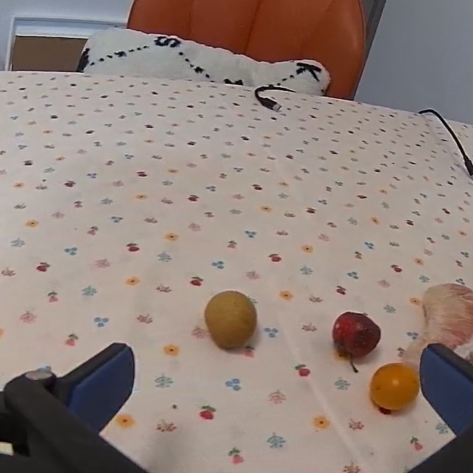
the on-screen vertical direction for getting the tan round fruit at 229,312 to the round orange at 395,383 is down
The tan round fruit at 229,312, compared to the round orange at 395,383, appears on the left side in the image.
